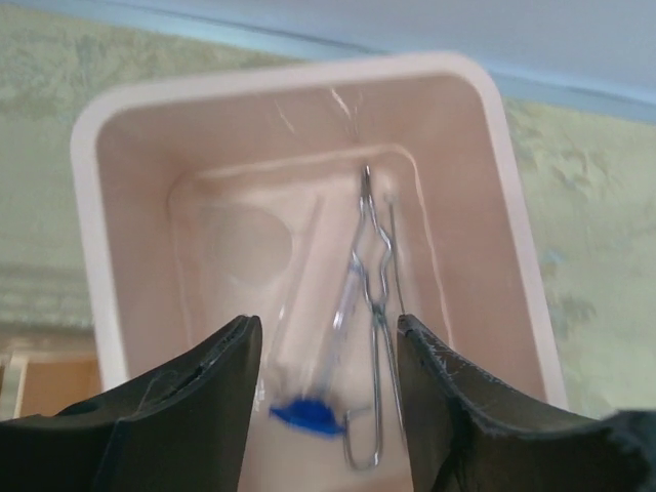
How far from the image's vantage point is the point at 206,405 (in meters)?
0.088

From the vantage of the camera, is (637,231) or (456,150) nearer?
(456,150)

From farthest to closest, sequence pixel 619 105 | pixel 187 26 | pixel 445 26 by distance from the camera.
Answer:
pixel 619 105, pixel 187 26, pixel 445 26

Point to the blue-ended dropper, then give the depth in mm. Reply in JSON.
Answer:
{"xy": [304, 415], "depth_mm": 299}

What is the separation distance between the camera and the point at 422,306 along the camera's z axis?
1.150 ft

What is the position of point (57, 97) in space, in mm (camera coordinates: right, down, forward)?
(-208, -114, 350)

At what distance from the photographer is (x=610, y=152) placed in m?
0.393

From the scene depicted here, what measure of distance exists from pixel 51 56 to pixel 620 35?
0.440m

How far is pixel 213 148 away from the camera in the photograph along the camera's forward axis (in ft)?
0.893

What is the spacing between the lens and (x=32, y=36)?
1.157ft

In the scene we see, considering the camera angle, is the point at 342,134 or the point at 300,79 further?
the point at 342,134

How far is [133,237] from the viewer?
0.771ft

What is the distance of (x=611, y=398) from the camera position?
368 millimetres

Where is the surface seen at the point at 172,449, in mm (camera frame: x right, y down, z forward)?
(-25, 33, 72)

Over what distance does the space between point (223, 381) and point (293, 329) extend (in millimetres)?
248

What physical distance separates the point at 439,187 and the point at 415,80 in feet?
0.276

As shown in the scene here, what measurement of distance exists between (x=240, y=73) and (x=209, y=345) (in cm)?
15.1

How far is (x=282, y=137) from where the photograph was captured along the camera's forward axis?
10.88 inches
